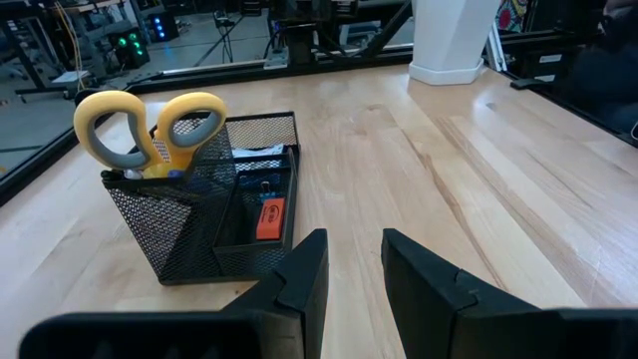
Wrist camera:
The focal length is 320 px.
**Compared with the organizer at (174, 234), is the surface at (441, 168) closer to the camera?
Options: No | Yes**
No

**Determine the distance from the yellow-handled scissors at (180, 157) to the surface at (122, 75).
Options: 54 in | 203 in | 84 in | 131 in**
203 in

**Identify the one closer to the camera: the surface at (584, 160) or the yellow-handled scissors at (180, 157).
Options: the yellow-handled scissors at (180, 157) | the surface at (584, 160)**
the yellow-handled scissors at (180, 157)

**Now find how far the organizer at (174, 234) is from the surface at (584, 160).
Options: 9 in | 5 in | 16 in**
16 in

**how far away is the surface at (513, 90) from the camera in this shot
Options: 30 in | 13 in | 20 in | 46 in**
20 in

**Please report the distance between the lens and the surface at (99, 273).
Options: 18 in | 11 in**
11 in

**Give me the depth of the surface at (314, 320).
Options: 2 in | 5 in | 1 in | 3 in**
3 in

